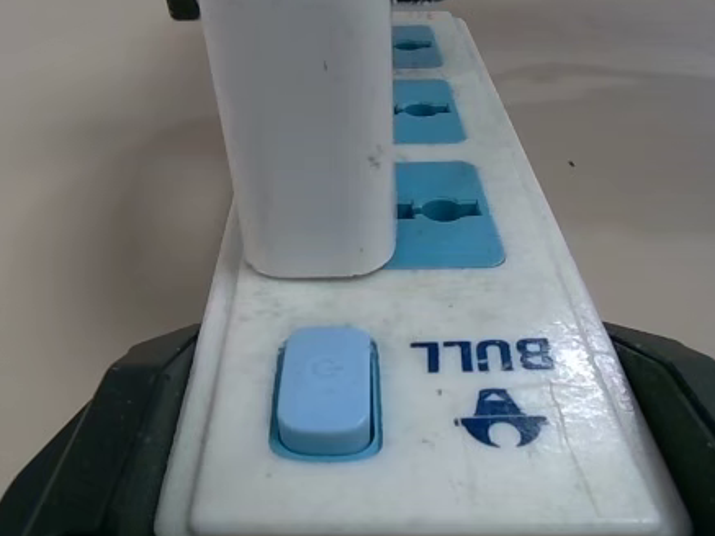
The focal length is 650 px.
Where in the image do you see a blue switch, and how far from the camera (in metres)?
(328, 393), 0.073 metres

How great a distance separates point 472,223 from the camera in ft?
0.344

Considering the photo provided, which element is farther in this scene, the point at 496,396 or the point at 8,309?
the point at 8,309

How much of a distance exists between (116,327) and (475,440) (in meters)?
0.087

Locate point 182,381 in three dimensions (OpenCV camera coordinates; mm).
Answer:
(-22, 14, 79)

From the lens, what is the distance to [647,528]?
0.209 feet

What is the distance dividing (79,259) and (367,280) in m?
0.088

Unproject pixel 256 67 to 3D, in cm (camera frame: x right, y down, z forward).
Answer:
(-1.2, -2.3, 7.3)

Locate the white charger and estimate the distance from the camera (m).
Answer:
[298,85], 0.075 m

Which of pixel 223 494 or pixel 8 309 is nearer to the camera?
pixel 223 494

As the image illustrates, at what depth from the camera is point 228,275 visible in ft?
0.312

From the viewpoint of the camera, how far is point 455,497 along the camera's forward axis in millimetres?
66

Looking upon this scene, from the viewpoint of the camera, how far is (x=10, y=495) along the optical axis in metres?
0.060

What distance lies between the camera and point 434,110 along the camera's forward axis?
0.144 m

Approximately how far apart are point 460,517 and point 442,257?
42 mm

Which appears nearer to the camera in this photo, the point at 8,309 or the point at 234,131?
the point at 234,131

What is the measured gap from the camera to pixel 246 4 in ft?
0.226

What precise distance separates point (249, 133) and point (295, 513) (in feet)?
0.147

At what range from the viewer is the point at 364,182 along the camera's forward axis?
0.085 metres
